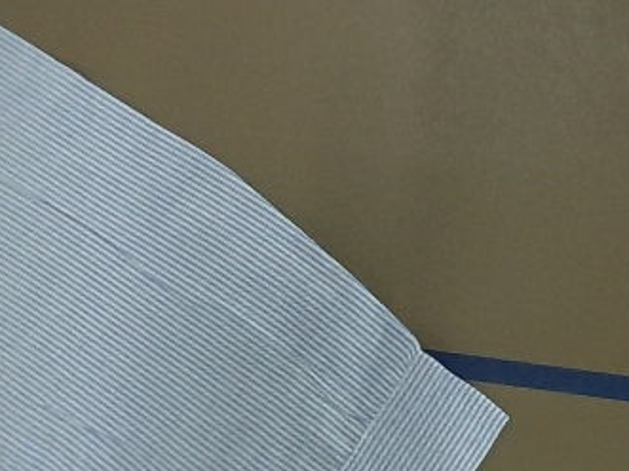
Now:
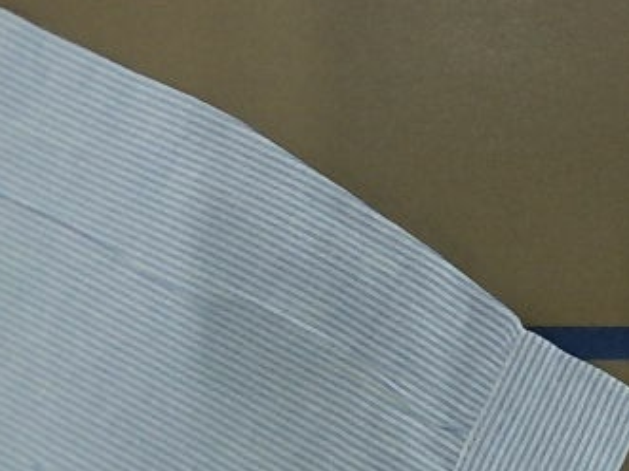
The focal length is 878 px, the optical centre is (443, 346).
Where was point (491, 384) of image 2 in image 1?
[392, 388]
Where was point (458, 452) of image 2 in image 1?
[361, 436]
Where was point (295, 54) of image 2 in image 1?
[280, 125]
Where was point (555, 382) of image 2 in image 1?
[440, 394]
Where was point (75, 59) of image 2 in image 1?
[116, 109]
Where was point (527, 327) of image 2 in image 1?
[424, 350]
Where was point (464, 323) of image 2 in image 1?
[378, 341]
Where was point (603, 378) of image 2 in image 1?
[476, 395]
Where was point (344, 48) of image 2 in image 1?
[317, 126]
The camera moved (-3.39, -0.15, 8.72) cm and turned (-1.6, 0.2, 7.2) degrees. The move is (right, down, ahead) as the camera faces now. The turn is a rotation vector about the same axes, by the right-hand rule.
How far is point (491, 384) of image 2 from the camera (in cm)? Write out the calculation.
Match in image 1: (392, 388)
Lens distortion: small
With the camera's turn undone = (392, 388) rotated by (1.6, -0.2, -7.2) degrees = (393, 370)
Parallax in x = 393 - 491 = -98 px
Pixels from centre = 393 - 443 = -50 px
Depth = (focal length * move right - pixels from centre * move ahead) / parallax = (878 * (-3.39) - (-50) * 8.72) / (-98) = (-2976.42 - (-436)) / (-98) = -2540.42 / (-98) = 25.9 cm
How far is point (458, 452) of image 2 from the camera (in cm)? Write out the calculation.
Match in image 1: (361, 436)
Lens distortion: small
With the camera's turn undone = (361, 436) rotated by (1.6, -0.2, -7.2) degrees = (368, 421)
Parallax in x = 368 - 458 = -90 px
Pixels from centre = 368 - 443 = -75 px
Depth = (focal length * move right - pixels from centre * move ahead) / parallax = (878 * (-3.39) - (-75) * 8.72) / (-90) = (-2976.42 - (-654)) / (-90) = -2322.42 / (-90) = 25.8 cm
